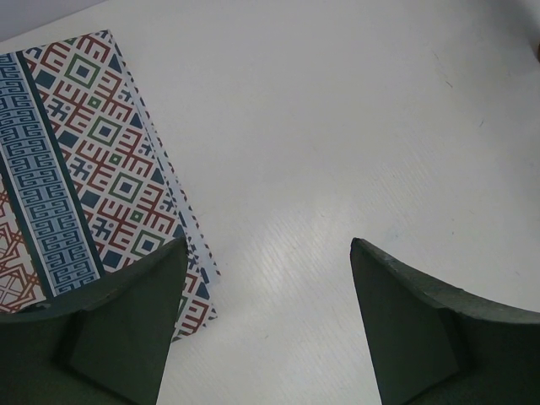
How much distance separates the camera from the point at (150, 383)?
10.6 centimeters.
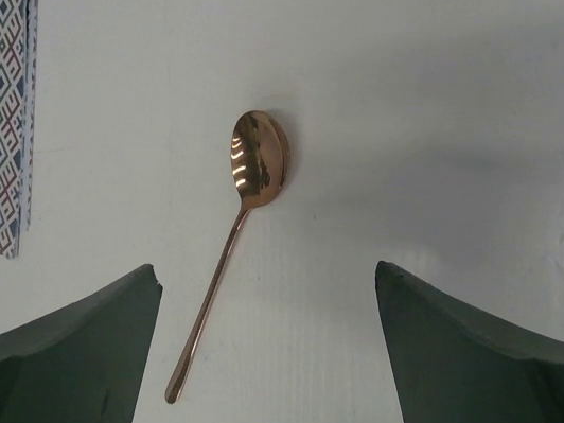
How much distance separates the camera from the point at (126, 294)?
11.3 centimeters.
